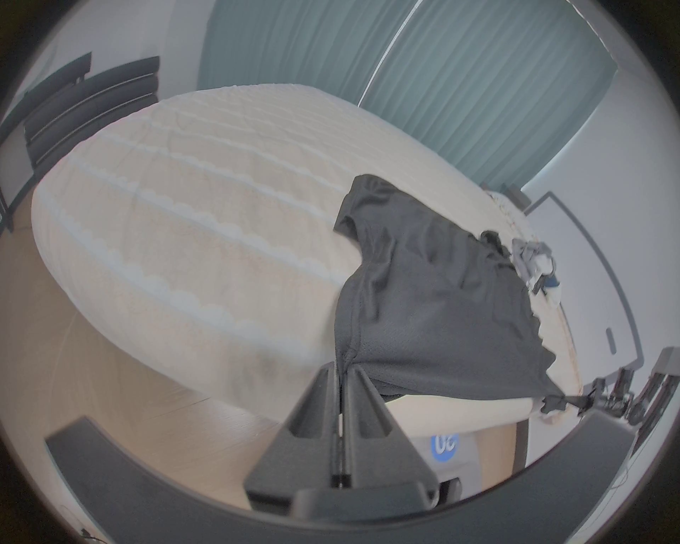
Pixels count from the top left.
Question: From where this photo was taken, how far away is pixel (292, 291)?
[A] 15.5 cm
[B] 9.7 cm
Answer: A

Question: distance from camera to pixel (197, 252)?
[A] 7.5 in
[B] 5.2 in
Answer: B

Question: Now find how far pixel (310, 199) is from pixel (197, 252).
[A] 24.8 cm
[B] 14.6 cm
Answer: B

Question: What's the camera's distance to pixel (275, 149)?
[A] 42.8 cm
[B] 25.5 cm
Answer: B

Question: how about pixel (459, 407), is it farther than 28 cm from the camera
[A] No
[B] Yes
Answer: A

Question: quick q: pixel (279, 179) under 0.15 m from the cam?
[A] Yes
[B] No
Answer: B

